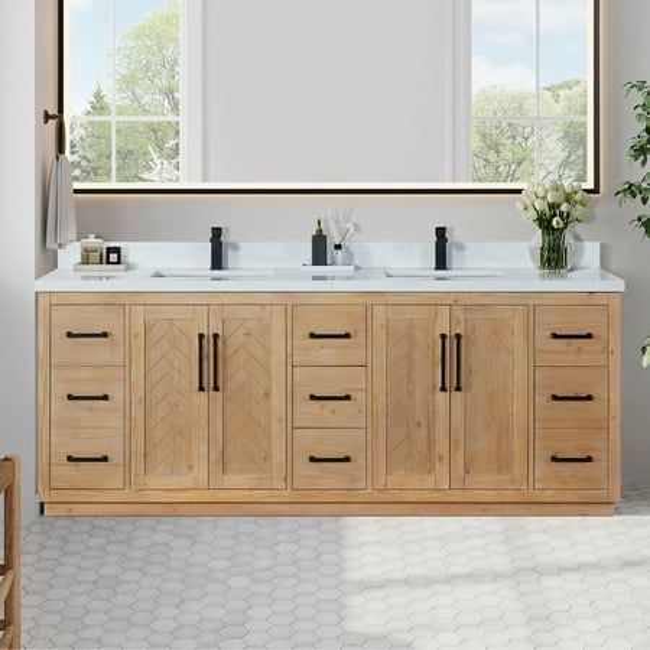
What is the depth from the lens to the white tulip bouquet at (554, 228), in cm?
558.6
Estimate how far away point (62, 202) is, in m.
5.49
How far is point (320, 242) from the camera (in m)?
5.67
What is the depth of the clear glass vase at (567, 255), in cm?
558.6
